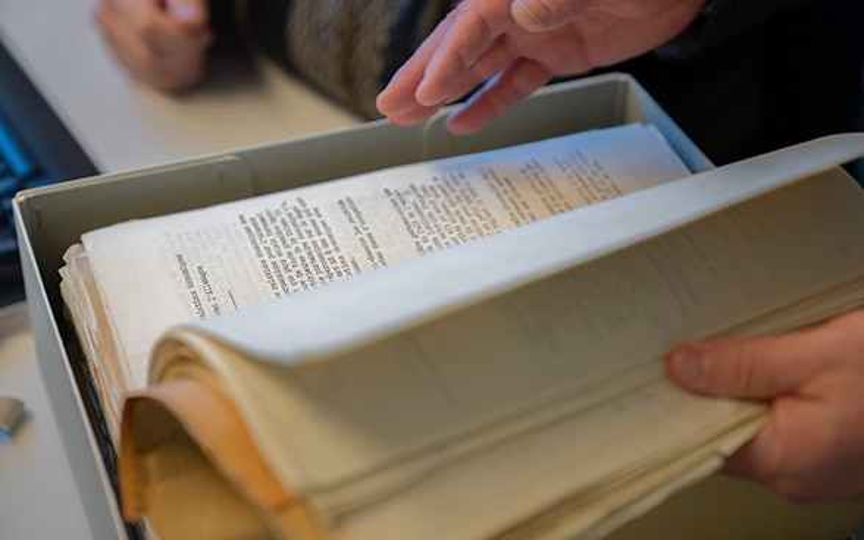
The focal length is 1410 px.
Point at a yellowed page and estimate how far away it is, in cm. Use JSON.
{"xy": [348, 231], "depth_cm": 66.3}
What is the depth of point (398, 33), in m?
0.837
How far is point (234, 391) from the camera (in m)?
0.492
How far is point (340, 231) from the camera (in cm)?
66.2
